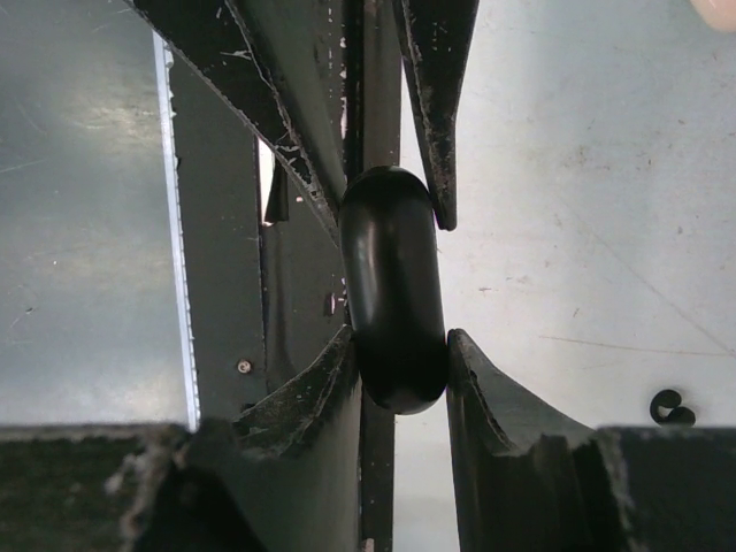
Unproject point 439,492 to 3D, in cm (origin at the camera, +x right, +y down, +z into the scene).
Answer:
(5.3, 15.8, 35.6)

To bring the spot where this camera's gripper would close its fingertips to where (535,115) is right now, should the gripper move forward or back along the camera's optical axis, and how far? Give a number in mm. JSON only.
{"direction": "forward", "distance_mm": 130}

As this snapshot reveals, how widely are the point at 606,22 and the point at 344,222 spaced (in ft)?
0.751

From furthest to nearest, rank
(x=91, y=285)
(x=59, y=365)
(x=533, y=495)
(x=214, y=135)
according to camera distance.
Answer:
(x=59, y=365) > (x=91, y=285) > (x=214, y=135) > (x=533, y=495)

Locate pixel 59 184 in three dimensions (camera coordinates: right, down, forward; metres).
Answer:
(-0.223, -0.066, 0.374)

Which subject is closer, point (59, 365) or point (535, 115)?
point (535, 115)

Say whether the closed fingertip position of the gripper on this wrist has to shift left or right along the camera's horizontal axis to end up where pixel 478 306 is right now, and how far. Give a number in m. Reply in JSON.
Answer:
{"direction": "right", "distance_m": 0.061}

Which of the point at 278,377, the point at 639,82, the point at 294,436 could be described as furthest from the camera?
the point at 278,377

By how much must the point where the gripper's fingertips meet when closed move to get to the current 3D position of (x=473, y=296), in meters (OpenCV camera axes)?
(0.057, -0.005, 0.165)

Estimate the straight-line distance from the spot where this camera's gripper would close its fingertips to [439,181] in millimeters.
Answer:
49

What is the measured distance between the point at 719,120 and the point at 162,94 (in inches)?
13.27

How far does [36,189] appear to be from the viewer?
0.381m

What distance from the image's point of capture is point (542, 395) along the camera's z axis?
317mm

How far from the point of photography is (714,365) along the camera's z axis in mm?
283

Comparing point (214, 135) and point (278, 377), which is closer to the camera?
point (214, 135)

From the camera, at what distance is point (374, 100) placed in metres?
0.305

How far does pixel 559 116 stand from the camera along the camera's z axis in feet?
0.903

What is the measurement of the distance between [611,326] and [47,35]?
1.364 ft

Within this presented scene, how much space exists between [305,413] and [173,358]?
0.332m

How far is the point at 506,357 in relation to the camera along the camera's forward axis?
0.318 metres

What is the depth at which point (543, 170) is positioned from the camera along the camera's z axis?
0.285 m

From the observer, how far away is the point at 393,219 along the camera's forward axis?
0.117 metres

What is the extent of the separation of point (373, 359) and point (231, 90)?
7.0 cm

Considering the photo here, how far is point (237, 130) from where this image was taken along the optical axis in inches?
12.79

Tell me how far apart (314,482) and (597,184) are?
0.267m

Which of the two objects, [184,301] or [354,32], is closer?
[354,32]

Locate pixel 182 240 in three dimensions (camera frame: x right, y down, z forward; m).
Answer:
(-0.129, -0.025, 0.358)
